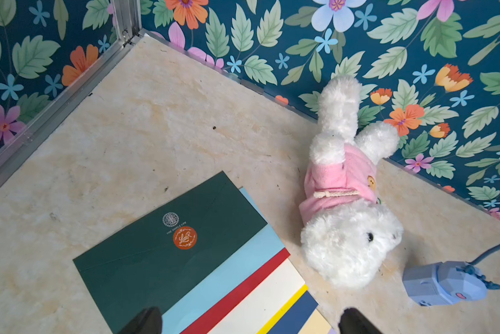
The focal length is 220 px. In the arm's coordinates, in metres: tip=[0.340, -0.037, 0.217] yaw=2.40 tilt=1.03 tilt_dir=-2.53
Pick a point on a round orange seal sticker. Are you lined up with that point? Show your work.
Round orange seal sticker: pixel (184, 237)
Where the gripper would land if lowered vertically: (195, 325)
Error right in the picture ≈ -0.028 m
Error up in the picture ≈ 0.097 m
Picture right, in the arm's axes = (cos(yaw), sin(yaw)) = (cos(2.40), sin(2.40)) = (-0.737, 0.675)
Picture up, in the arm's axes = (-sin(yaw), cos(yaw)) = (-0.675, -0.737)
Move = error right × picture right + error up × picture up = -0.028 × (-0.737, 0.675) + 0.097 × (-0.675, -0.737) = (-0.045, -0.090) m
Target = tip + move = (0.340, -0.037) + (-0.045, -0.090) = (0.295, -0.127) m
Length of the move = √((-0.045)² + (-0.090)²) = 0.101 m
Lined up (within 0.02 m)? 0.101 ≥ 0.02, so no
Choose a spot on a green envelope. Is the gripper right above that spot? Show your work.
Green envelope: pixel (136, 271)
Where the gripper would land if lowered vertically: (195, 325)
Error right in the picture ≈ -0.077 m
Error up in the picture ≈ 0.053 m
Picture right, in the arm's axes = (cos(yaw), sin(yaw)) = (cos(2.40), sin(2.40)) = (-0.737, 0.675)
Picture up, in the arm's axes = (-sin(yaw), cos(yaw)) = (-0.675, -0.737)
Move = error right × picture right + error up × picture up = -0.077 × (-0.737, 0.675) + 0.053 × (-0.675, -0.737) = (0.021, -0.091) m
Target = tip + move = (0.340, -0.037) + (0.021, -0.091) = (0.361, -0.128) m
Length of the move = √(0.021² + (-0.091)²) = 0.093 m
Lined up (within 0.02 m)? 0.093 ≥ 0.02, so no
